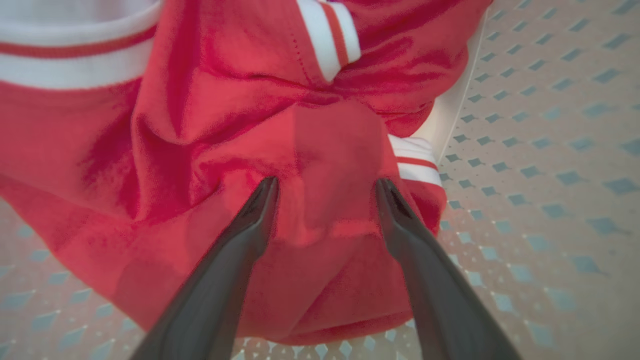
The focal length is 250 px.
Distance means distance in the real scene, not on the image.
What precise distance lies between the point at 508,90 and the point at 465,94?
0.113 ft

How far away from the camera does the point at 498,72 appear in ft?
0.46

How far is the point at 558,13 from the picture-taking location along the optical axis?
112mm

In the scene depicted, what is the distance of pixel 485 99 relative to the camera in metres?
0.15

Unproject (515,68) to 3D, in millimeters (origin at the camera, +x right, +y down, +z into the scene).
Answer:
(106, -57, 128)

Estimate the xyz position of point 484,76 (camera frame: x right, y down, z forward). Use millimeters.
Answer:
(104, -61, 151)

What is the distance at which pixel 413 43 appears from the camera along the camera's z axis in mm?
109

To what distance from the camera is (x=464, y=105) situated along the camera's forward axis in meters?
0.16

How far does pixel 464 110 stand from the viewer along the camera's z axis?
0.16 m

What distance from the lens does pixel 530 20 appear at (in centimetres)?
12.5

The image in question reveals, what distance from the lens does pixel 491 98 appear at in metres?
0.14

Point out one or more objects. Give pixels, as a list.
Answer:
- clothing (210, 115)
